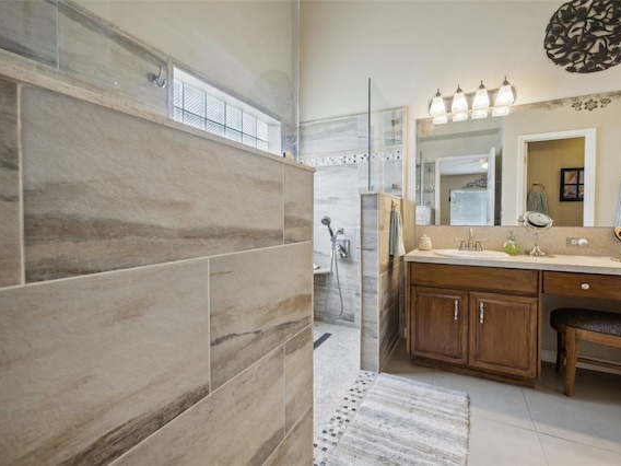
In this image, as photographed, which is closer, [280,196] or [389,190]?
[280,196]

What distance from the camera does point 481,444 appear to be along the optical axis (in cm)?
149

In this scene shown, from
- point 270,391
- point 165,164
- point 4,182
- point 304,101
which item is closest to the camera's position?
point 4,182

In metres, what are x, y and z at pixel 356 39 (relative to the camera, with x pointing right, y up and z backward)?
(0.46, 1.90, -2.92)

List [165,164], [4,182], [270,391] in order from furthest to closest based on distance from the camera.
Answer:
[270,391], [165,164], [4,182]

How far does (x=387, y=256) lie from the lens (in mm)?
2345

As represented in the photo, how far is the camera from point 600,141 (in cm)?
213

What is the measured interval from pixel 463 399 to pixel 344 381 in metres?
0.74

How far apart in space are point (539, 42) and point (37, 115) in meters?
3.15

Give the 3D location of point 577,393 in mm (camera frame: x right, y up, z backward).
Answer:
(1721, -1031, -1894)

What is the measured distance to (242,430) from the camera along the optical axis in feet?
2.12

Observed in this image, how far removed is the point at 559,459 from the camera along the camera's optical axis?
4.58 ft

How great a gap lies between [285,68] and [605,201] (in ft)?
8.14

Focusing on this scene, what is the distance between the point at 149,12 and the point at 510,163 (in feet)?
8.43

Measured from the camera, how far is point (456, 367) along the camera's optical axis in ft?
7.01

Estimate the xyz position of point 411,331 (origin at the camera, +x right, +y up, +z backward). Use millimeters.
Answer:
(760, -742, -2216)

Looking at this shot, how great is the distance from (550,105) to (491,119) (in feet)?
1.29

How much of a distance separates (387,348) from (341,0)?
3.31 metres

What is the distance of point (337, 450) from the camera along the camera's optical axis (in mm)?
1459

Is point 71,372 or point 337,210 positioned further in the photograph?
point 337,210

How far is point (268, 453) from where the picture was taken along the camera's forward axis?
2.44ft

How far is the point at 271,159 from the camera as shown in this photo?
73 cm
